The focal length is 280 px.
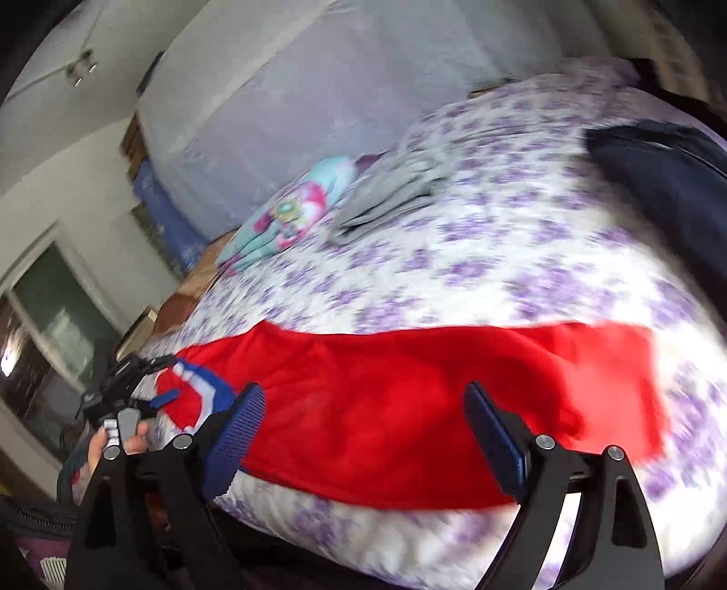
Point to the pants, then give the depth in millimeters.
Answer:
[409,400], 177 millimeters

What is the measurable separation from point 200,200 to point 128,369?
1174mm

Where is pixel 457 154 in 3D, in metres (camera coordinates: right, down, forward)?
(0.217, -0.367, 0.565)

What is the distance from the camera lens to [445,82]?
1.900 ft

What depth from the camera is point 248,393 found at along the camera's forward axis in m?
0.100

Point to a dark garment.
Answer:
[672,181]

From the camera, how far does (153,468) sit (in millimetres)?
52

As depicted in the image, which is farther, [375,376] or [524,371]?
[375,376]

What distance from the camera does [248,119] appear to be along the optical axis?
0.830 meters

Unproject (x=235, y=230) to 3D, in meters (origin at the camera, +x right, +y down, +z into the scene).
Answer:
(-0.583, -0.354, 1.125)

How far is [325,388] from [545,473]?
20.0cm

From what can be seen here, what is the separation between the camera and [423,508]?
0.116 metres

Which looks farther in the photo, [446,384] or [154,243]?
[154,243]

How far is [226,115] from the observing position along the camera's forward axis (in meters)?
0.822

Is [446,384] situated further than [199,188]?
No

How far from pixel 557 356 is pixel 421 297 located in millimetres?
165

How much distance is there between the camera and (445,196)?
1.442 ft

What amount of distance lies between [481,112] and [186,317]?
108.6cm

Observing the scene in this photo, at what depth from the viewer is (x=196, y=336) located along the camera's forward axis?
607 millimetres
